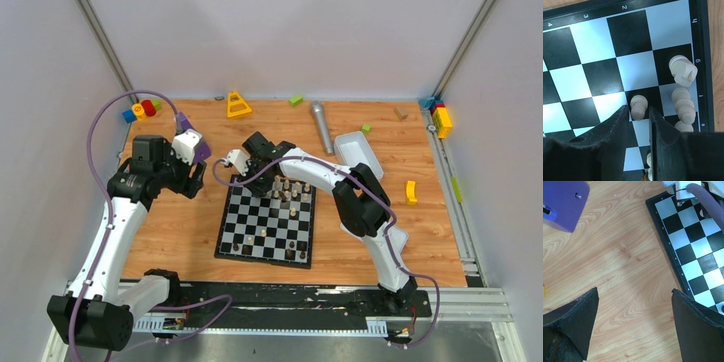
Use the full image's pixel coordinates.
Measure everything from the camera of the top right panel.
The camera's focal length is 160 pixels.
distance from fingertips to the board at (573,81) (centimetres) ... 6.5
